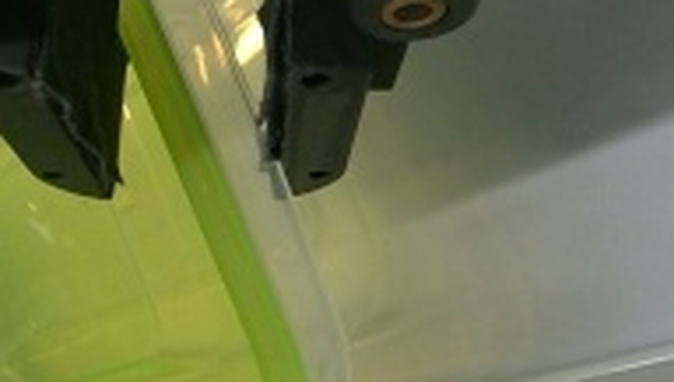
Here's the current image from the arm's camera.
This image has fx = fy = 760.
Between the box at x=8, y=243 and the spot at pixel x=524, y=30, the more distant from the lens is the box at x=8, y=243.
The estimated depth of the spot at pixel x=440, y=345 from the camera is 14.8 cm.
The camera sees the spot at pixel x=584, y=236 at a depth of 12.9 cm.
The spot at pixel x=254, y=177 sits 9.1 cm from the camera.
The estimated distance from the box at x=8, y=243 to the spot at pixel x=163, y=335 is 4.5 cm.
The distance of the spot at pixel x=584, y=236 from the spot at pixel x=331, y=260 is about 4.9 cm.
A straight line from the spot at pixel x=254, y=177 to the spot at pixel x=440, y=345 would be 7.1 cm long.
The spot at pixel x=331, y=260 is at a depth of 15.4 cm.
